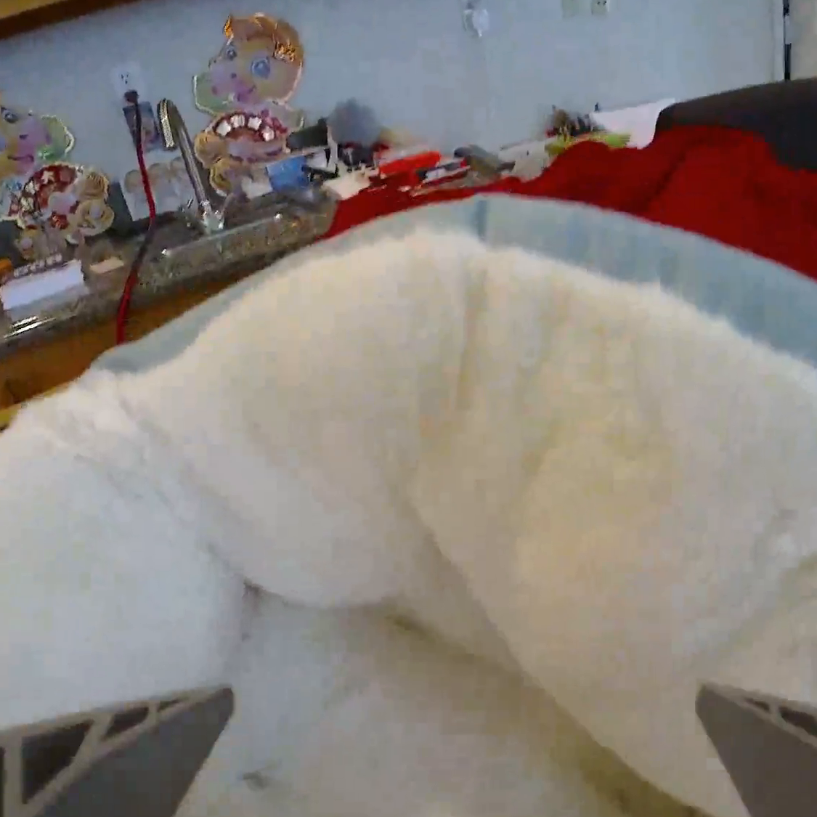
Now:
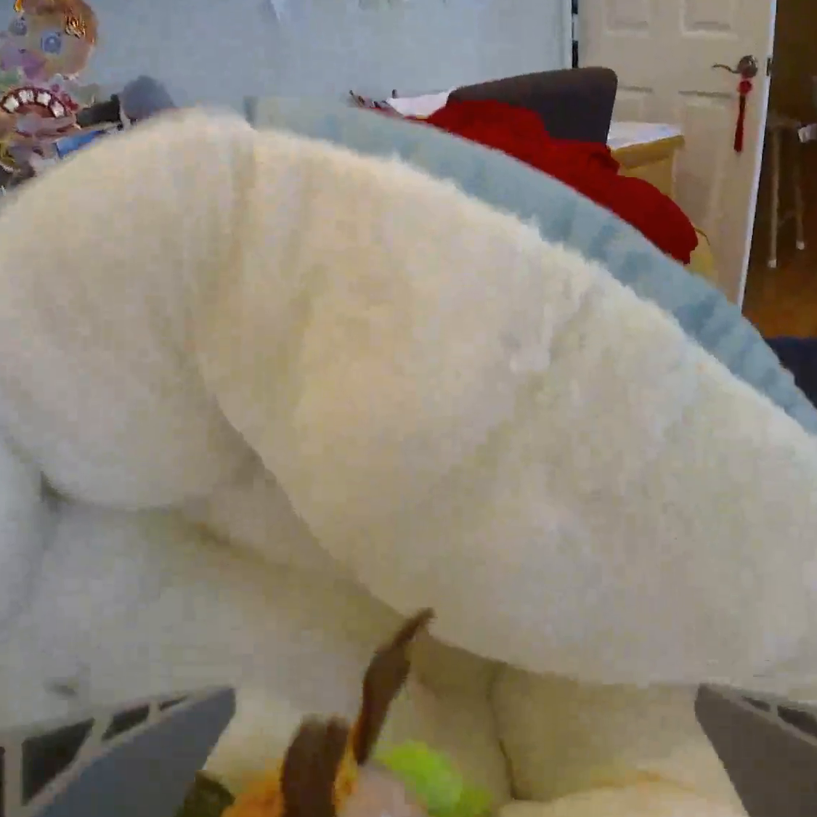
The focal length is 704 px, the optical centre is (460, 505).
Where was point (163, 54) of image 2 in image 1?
[368, 73]
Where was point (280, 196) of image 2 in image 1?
[517, 329]
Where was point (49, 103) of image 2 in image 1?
[259, 127]
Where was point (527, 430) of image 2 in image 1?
[799, 613]
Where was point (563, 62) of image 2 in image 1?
[776, 65]
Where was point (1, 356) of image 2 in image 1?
[209, 473]
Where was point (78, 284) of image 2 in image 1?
[291, 411]
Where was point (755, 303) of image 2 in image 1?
out of view
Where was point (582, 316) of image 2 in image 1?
out of view
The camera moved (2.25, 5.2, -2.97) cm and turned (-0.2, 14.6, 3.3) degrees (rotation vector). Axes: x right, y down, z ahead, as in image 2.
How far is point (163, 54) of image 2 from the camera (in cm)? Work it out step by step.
Same point in image 1: (368, 73)
Lens distortion: too large to triangulate
Depth by eye ≈ 155.8 cm
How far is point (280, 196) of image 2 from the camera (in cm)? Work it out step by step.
Same point in image 1: (517, 329)
Lens distortion: too large to triangulate
Depth by eye ≈ 22.5 cm
